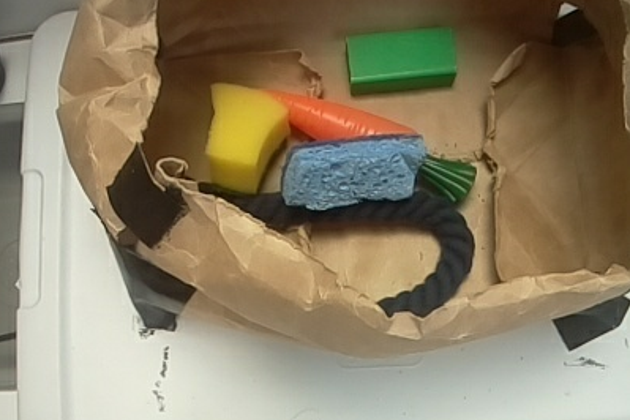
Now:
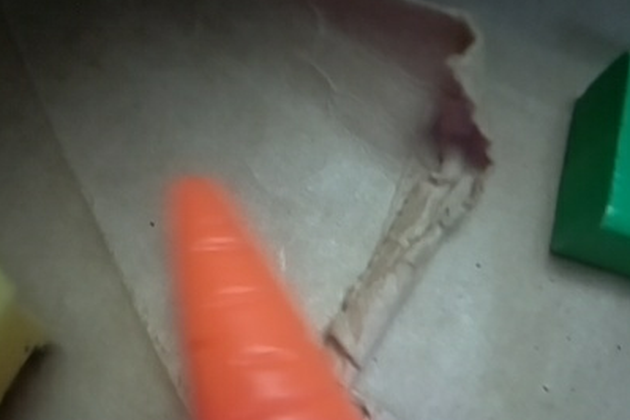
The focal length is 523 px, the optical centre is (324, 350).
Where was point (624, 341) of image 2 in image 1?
[378, 105]
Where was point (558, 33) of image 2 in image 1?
[331, 32]
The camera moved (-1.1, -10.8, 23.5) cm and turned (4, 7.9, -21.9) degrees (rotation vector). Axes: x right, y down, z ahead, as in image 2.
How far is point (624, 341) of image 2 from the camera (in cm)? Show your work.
Same point in image 1: (378, 105)
Lens distortion: too large to triangulate
Estimated depth ≈ 8.4 cm
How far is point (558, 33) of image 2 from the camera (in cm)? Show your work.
Same point in image 1: (331, 32)
Lens distortion: too large to triangulate
Estimated depth ≈ 8.6 cm
